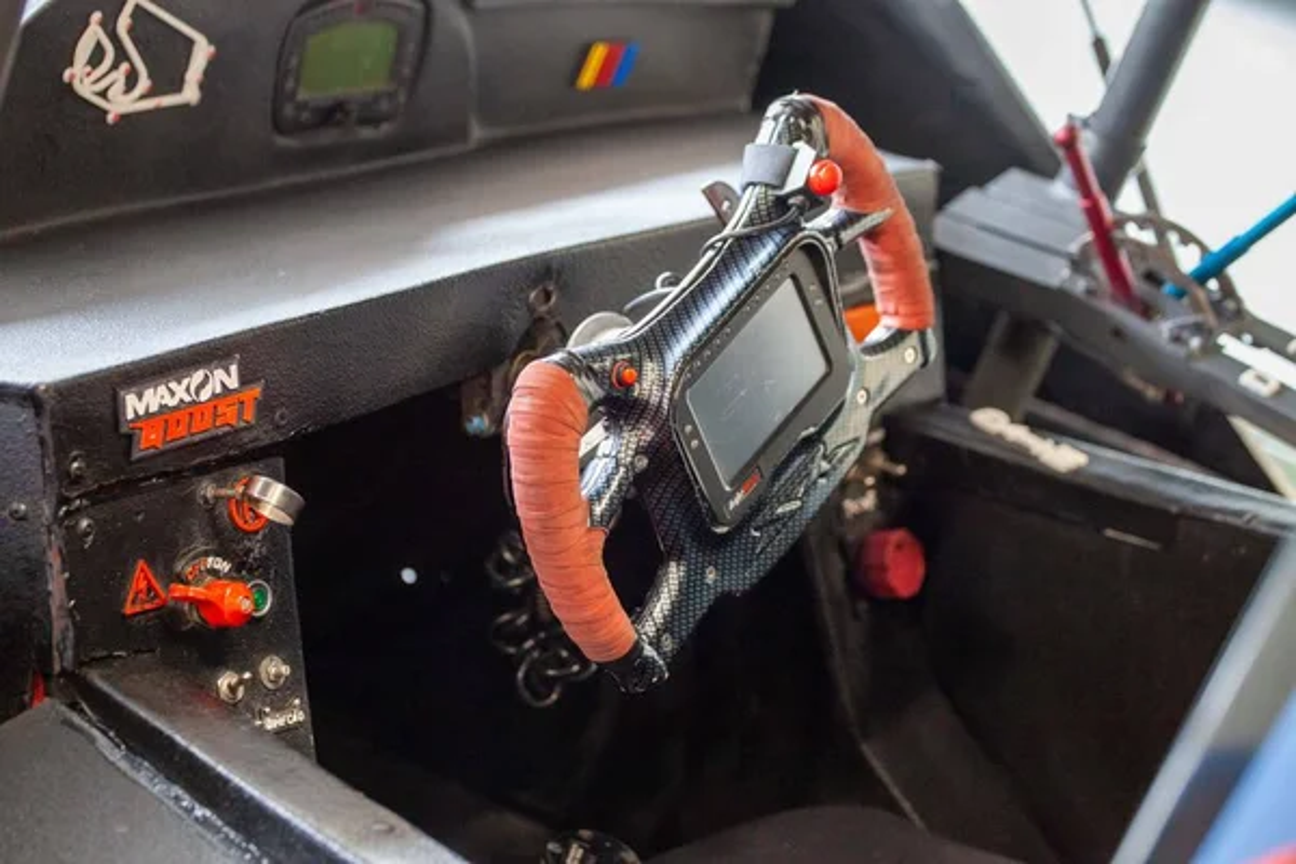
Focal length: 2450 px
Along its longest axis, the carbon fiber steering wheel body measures 0.31 meters.
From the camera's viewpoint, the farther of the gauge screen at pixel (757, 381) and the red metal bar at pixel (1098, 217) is the red metal bar.
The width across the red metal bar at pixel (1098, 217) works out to 0.02 meters.
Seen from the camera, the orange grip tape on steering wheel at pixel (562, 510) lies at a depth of 1.17 meters.
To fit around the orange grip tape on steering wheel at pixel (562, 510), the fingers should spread 0.03 meters.
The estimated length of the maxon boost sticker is 0.08 meters.
